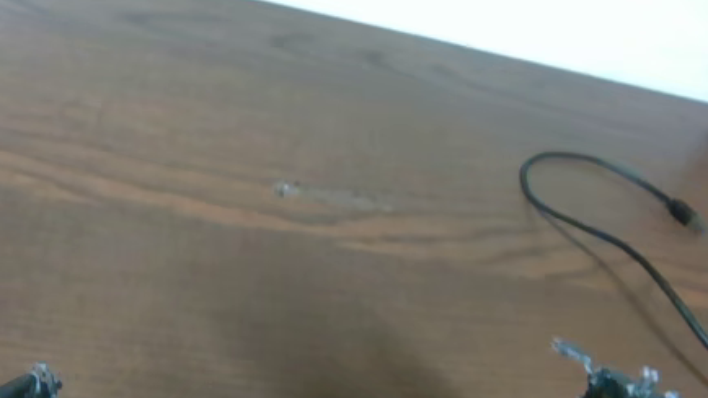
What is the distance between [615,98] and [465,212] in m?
0.330

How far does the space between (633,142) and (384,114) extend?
0.262 m

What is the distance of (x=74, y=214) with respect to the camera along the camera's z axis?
28.5 cm

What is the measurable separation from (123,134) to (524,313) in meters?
0.282

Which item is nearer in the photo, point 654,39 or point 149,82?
point 149,82

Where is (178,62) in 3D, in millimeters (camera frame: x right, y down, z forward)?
(-144, -111, 430)

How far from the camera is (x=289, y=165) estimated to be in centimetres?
37.1

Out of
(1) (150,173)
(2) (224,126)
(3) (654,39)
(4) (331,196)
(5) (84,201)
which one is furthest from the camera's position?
(3) (654,39)

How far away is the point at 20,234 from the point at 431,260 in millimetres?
239

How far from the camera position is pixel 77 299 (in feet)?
0.808

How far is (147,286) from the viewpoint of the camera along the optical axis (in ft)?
0.866

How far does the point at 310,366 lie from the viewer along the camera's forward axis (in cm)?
25.8

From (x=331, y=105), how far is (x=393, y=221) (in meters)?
0.136

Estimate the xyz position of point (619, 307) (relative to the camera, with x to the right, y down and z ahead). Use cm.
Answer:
(17.2, 7.1, 35.7)

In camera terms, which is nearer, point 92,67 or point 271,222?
point 271,222

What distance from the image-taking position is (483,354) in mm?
295

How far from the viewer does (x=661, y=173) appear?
1.680 feet

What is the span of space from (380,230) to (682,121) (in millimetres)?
447

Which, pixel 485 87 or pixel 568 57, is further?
pixel 568 57

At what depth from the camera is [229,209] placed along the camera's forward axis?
0.322m

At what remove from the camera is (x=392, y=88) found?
0.492m

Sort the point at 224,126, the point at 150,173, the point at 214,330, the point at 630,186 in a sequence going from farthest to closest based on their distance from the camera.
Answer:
1. the point at 630,186
2. the point at 224,126
3. the point at 150,173
4. the point at 214,330

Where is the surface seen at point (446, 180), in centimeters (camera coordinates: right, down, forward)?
(6.8, -1.3, 40.9)
